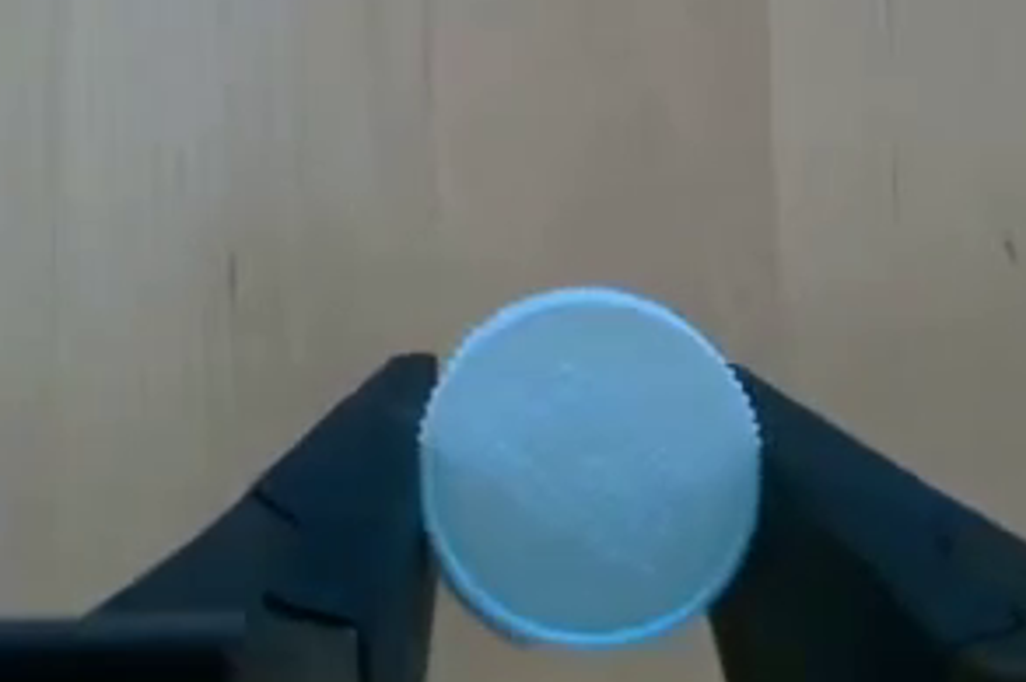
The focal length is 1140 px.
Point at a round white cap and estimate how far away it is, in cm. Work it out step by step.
Location: (590, 421)
Endpoints: (590, 292), (590, 645)
Span in pixels = 645 − 292 = 353 px
True span ≈ 2.6 cm
Distance from the camera = focal length × true span ÷ span in pixels = 1140 × 2.6 ÷ 353 = 8.4 cm
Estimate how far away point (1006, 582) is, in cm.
6.4
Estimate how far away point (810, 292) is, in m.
0.155
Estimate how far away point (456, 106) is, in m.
0.151
